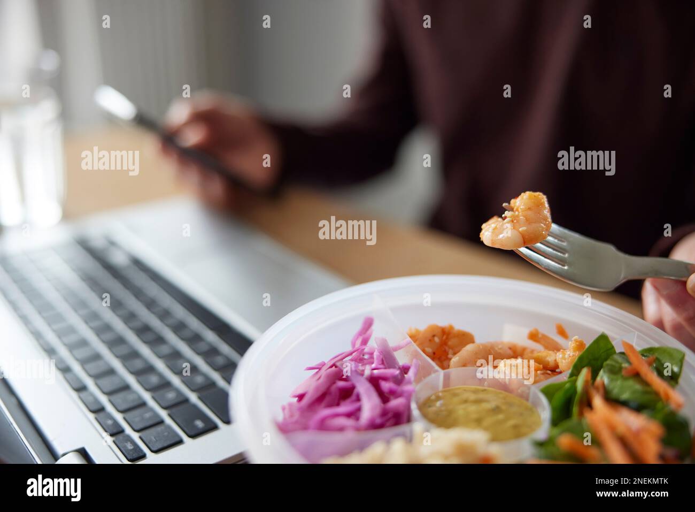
(1) What is the real-world size of the shrimp on fork near [519, 223] at its longest? Tell me briefly.
Solution: 3.6 cm or so.
(2) the depth at the shrimp on fork near [519, 223]? Tell me briefly.
Solution: It's 47.3 cm away.
(3) depth of the cooked shrimp near [489, 350]
Tell me briefly.
Solution: About 49.6 cm.
